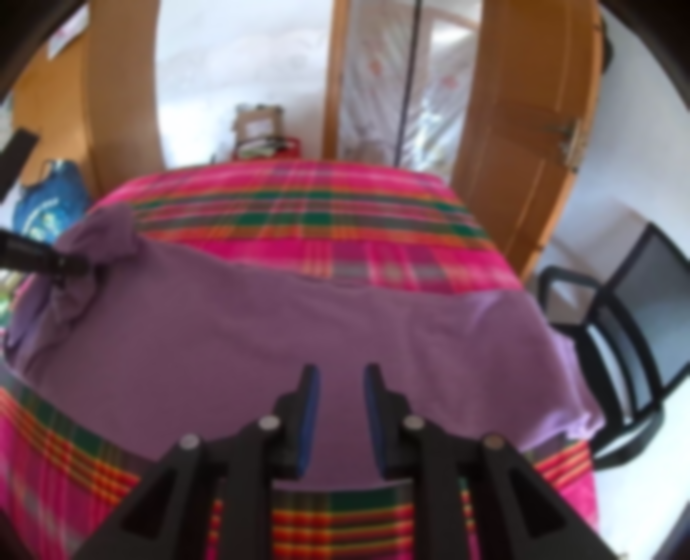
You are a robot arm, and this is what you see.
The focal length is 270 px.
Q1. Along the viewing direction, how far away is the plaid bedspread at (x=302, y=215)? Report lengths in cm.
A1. Around 31.5 cm.

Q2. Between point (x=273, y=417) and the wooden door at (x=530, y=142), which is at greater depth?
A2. The wooden door at (x=530, y=142).

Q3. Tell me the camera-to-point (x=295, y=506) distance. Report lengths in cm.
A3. Around 10.9 cm.

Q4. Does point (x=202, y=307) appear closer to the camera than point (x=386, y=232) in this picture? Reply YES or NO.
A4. YES.

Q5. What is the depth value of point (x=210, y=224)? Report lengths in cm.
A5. Around 29.0 cm.

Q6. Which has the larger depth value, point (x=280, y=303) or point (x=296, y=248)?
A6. Point (x=296, y=248).

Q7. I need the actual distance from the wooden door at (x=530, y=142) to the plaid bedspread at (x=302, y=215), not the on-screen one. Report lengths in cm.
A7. Around 94.9 cm.

